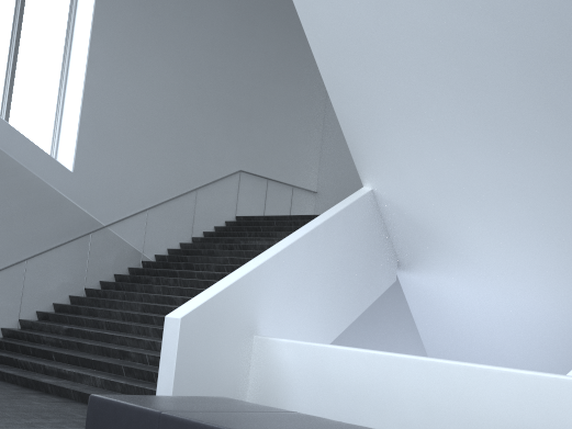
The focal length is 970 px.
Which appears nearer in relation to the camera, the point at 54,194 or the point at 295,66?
the point at 54,194

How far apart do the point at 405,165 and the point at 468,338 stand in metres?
4.74

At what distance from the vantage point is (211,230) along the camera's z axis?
74.0 feet

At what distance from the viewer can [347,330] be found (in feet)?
80.2

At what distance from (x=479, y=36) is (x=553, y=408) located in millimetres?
4631

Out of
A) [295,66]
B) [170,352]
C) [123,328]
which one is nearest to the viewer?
[170,352]

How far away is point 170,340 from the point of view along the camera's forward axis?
38.2ft

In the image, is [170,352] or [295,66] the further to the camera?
[295,66]

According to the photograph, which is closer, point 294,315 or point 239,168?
point 294,315

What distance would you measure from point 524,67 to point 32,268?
34.7ft

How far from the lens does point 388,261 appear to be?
58.3 feet

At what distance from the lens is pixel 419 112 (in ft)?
45.6

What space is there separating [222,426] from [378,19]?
7.26 m

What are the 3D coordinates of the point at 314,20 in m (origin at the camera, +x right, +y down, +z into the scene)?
(0.42, -2.85, 14.24)

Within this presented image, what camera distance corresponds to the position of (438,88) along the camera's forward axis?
13.1 m

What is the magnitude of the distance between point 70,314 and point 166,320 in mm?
7073

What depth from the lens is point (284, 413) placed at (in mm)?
8621

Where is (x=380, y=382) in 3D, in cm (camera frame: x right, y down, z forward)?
(110, 195, 1130)

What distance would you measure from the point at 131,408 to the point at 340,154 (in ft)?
58.6

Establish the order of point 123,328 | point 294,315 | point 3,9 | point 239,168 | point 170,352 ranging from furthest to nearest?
point 239,168, point 3,9, point 123,328, point 294,315, point 170,352

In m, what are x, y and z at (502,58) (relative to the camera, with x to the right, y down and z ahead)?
(2.61, -1.88, 11.61)

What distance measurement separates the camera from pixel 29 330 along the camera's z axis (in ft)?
57.7

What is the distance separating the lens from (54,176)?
1869cm
